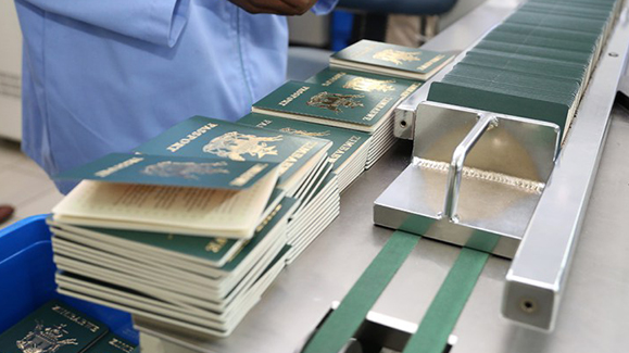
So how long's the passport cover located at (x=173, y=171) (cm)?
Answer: 12.7
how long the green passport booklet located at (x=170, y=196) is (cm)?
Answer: 12.9
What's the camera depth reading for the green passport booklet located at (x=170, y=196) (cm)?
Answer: 59.3
